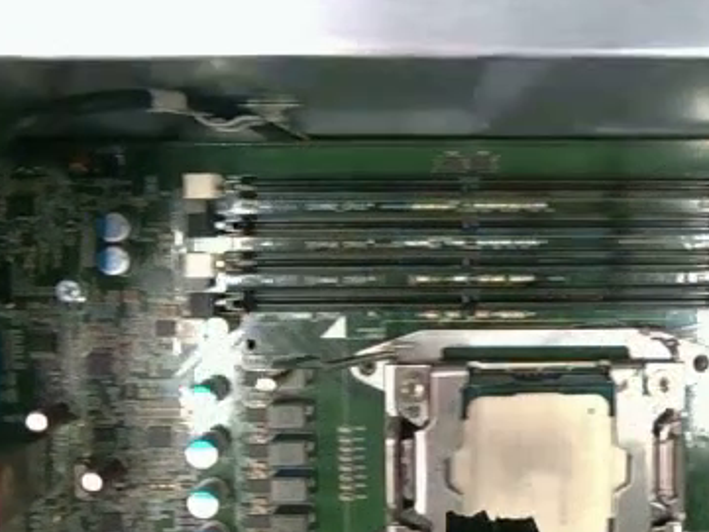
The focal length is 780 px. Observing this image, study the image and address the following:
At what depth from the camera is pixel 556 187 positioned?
0.702ft

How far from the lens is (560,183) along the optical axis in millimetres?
214

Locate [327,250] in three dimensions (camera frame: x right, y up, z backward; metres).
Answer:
(-0.007, 0.004, -0.221)

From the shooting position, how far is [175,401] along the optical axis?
0.751 ft

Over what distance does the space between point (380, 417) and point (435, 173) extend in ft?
0.234

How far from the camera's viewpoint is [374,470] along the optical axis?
0.739ft

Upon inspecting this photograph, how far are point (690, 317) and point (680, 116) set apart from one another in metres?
0.063

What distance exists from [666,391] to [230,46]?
180 millimetres

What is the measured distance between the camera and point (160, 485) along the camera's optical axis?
0.757ft

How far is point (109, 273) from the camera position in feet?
0.722

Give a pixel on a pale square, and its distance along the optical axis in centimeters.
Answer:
(537, 454), 21.2 centimeters

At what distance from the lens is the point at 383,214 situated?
21.9cm

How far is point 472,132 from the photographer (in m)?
0.214

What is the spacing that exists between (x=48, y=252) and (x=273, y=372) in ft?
0.236

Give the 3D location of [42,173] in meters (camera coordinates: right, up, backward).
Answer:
(-0.087, 0.026, -0.228)

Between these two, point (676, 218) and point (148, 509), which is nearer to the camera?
point (676, 218)
